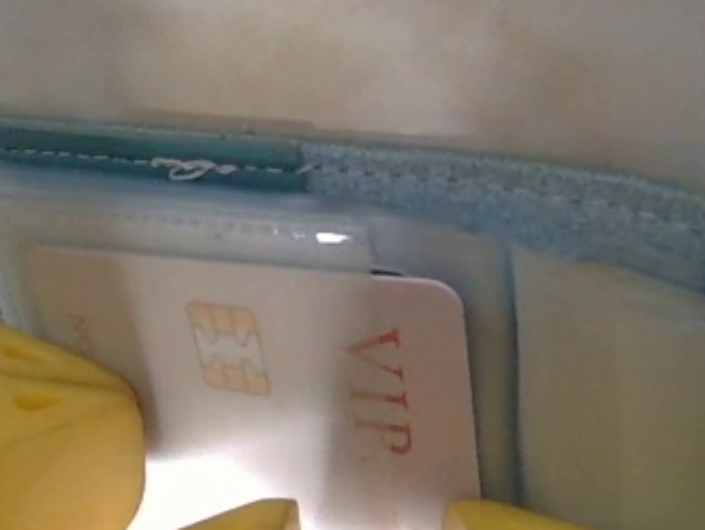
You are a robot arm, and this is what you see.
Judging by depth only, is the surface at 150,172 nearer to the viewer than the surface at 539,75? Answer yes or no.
No
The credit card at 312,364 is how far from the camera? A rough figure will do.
I'd say 4 inches.
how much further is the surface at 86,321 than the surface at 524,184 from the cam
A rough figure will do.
Close to 1 inch.
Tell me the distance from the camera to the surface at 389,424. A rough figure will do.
It's 4 inches away.
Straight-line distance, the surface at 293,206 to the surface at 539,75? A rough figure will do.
Roughly 1 inch in a straight line.
